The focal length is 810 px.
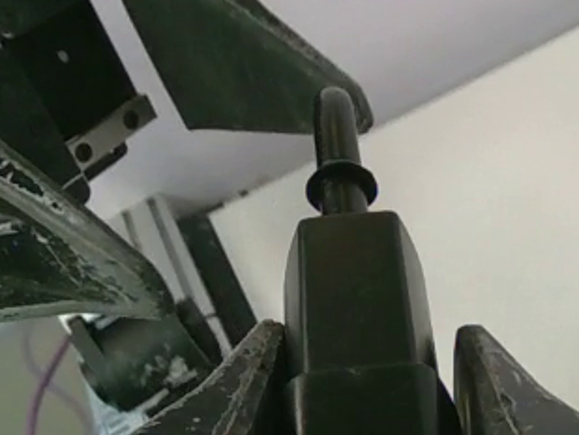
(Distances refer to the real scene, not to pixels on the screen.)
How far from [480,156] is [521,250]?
0.132m

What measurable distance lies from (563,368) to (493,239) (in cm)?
14.8

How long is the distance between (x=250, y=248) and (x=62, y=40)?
0.549 m

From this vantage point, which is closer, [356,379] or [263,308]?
[356,379]

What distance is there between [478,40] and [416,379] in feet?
2.872

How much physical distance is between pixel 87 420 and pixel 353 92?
0.568 m

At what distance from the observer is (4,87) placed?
22.6cm

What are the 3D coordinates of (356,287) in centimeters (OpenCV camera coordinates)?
(1.0, 1.0, 11.9)

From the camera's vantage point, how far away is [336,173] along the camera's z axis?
0.147m

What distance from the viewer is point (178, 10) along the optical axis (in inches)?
9.02

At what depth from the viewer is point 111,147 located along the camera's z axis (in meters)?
0.255

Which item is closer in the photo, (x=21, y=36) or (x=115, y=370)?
(x=21, y=36)

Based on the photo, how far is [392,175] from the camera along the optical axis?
791 mm

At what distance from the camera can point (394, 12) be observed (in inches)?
34.26

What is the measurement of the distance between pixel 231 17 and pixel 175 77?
0.040 meters

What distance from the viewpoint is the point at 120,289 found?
0.174m

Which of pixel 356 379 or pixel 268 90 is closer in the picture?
pixel 356 379

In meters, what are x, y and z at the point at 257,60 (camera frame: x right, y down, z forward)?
(-0.008, -0.042, 0.221)

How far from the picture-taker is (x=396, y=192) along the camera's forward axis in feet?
2.532

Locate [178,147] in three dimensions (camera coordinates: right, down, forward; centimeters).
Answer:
(-11.4, -7.4, 87.5)

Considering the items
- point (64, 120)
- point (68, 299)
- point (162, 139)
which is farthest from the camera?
point (162, 139)

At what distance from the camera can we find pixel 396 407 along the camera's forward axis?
0.341 feet

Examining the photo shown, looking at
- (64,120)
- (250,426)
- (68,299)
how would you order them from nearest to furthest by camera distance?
(250,426), (68,299), (64,120)
